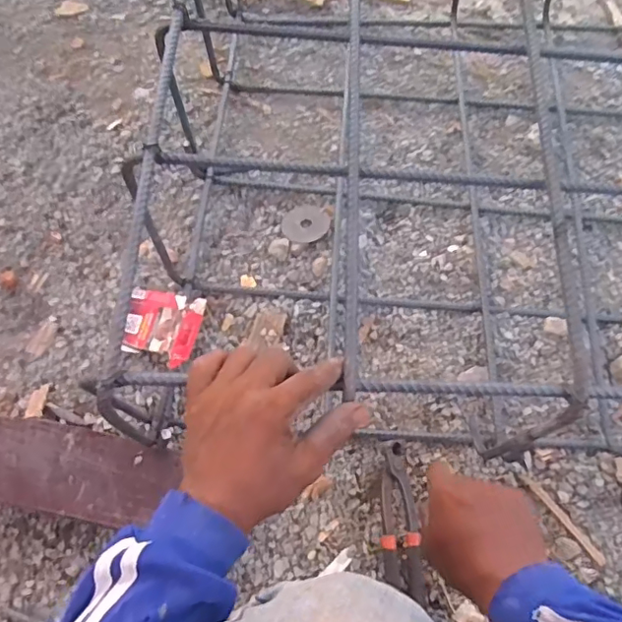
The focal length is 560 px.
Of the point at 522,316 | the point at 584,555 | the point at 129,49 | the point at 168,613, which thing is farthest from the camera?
the point at 129,49

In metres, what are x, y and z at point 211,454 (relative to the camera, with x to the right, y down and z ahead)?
(-0.065, 0.093, 0.364)

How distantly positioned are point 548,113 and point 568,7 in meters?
0.247

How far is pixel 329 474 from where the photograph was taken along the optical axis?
640 mm

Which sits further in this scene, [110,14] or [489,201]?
[110,14]

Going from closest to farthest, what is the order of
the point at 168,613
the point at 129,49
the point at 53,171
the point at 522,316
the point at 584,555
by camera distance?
the point at 168,613 → the point at 584,555 → the point at 522,316 → the point at 53,171 → the point at 129,49

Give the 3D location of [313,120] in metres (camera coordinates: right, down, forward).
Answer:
(0.004, -0.284, 0.837)

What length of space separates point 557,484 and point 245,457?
448 mm

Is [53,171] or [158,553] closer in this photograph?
[158,553]

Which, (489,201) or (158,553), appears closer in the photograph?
(158,553)

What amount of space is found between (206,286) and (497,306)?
380 millimetres

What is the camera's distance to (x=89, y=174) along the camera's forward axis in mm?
789

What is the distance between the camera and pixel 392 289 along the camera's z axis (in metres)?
0.738

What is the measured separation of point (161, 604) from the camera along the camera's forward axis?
12.19 inches

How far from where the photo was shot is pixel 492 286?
2.432 ft

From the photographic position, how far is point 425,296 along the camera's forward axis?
29.04 inches

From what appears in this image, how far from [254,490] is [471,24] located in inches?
32.85

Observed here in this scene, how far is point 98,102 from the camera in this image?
0.836 m

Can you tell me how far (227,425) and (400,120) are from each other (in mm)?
618

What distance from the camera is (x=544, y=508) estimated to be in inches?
24.99

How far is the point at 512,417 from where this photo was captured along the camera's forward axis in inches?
26.73

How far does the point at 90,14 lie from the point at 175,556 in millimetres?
899

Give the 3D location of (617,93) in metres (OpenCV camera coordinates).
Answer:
(0.465, -0.329, 0.850)
